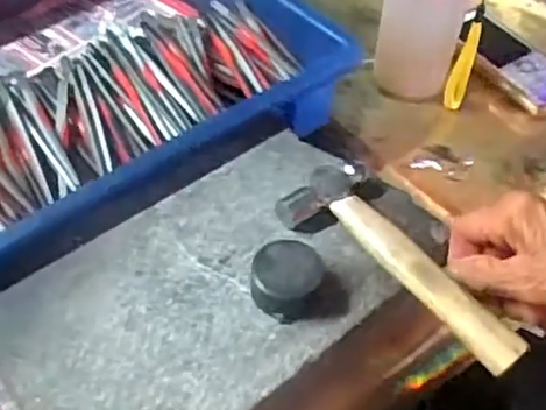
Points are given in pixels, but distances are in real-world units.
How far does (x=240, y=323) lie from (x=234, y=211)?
76 mm

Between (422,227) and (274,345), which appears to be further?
(422,227)

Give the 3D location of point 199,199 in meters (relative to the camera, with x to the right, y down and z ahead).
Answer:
(-0.043, -0.003, 0.434)

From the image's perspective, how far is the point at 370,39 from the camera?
65.9cm

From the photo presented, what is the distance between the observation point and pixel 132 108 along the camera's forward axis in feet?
1.588

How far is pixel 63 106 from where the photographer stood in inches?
18.35

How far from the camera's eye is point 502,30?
0.631m

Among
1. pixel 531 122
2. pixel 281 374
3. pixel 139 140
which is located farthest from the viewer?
pixel 531 122

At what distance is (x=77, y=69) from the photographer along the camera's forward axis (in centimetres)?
48.9

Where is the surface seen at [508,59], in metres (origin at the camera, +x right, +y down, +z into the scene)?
(0.194, -0.120, 0.600)

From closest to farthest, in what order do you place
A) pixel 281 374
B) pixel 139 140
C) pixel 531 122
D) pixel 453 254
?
pixel 281 374 < pixel 453 254 < pixel 139 140 < pixel 531 122

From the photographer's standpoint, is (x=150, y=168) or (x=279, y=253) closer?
(x=279, y=253)

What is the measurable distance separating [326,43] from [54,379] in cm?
30.1

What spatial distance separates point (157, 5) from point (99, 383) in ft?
1.291

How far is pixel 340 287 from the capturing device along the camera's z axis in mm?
389

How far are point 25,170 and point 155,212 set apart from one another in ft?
0.282

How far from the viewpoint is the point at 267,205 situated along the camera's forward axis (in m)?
0.431

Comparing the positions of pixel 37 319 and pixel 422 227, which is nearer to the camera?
pixel 37 319

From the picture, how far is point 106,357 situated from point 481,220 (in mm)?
211

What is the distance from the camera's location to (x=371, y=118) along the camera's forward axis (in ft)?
1.891

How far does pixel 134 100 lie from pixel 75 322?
17.1cm

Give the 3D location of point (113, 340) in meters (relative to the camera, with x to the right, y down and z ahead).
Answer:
(-0.079, 0.068, 0.367)

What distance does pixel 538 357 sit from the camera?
19.66 inches
